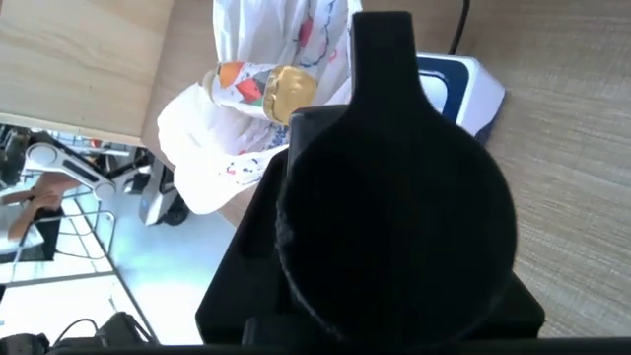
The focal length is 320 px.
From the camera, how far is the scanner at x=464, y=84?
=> 7.8 in
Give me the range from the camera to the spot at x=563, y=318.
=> 8.2 in
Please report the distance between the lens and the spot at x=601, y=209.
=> 7.9 in
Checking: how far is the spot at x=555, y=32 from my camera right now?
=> 9.0 in
